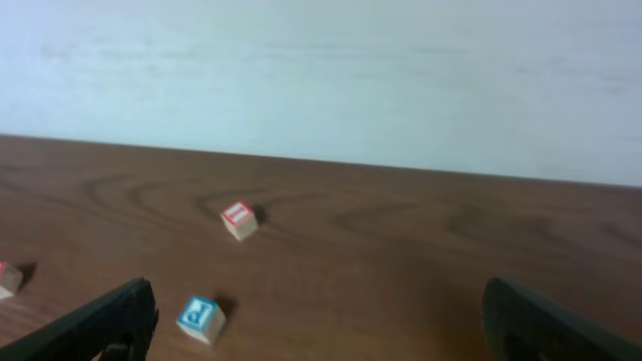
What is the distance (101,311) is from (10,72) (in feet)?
2.48

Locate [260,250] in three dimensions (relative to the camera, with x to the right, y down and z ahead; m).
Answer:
(-0.072, 0.083, 0.400)

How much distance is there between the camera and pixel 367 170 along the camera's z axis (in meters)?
0.48

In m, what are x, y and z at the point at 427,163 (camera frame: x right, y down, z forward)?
(0.149, -0.023, 0.475)

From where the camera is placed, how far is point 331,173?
18.83 inches

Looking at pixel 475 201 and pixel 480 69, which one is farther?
pixel 475 201

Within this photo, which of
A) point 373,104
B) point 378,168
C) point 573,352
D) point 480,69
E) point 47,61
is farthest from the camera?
point 47,61

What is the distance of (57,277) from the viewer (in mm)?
398

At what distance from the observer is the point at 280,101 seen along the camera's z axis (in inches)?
18.87

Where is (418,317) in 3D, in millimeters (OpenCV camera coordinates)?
(94, 133, 327)

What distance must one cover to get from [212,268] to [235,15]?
0.32 meters

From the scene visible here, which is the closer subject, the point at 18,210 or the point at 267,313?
the point at 267,313

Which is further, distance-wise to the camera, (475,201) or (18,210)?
(18,210)

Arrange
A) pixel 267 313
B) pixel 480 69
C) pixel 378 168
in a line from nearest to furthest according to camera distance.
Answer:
1. pixel 267 313
2. pixel 480 69
3. pixel 378 168

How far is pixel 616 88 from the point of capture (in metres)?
0.37

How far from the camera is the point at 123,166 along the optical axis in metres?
0.54

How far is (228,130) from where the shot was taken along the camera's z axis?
1.757 ft

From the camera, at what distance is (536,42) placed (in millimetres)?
357

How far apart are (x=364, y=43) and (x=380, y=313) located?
0.991 feet

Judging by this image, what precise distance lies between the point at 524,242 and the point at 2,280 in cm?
58.7

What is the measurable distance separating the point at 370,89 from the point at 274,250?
23.3 cm

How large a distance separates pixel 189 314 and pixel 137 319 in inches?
10.27

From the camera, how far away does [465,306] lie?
13.01 inches
